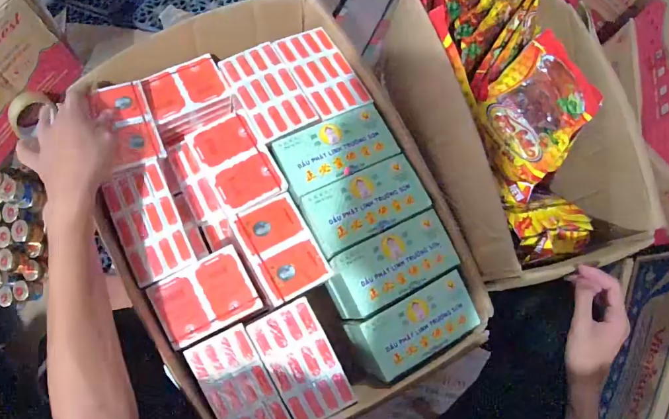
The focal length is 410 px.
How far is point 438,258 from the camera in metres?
0.457

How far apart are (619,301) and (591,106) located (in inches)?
13.36

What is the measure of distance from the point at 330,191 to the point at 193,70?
24.4cm

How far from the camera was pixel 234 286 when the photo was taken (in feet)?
1.398

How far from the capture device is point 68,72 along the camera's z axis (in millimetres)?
653

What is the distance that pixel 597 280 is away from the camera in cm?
38.8

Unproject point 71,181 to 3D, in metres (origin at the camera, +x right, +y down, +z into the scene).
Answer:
(-0.236, -0.034, 0.315)

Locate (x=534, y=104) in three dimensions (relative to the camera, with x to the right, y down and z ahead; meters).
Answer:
(0.283, -0.157, 0.516)

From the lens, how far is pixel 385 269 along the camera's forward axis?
1.446 feet

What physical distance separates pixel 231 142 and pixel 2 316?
2.387 feet

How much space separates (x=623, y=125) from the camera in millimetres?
512

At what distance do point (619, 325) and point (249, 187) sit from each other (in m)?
0.450

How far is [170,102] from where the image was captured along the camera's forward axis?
47.5 centimetres

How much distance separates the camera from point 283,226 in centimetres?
45.8

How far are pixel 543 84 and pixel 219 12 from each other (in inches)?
17.75

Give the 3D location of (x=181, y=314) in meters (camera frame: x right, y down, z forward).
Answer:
(-0.166, 0.111, 0.408)

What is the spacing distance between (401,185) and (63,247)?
35.9 centimetres

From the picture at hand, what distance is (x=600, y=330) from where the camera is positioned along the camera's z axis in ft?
1.181
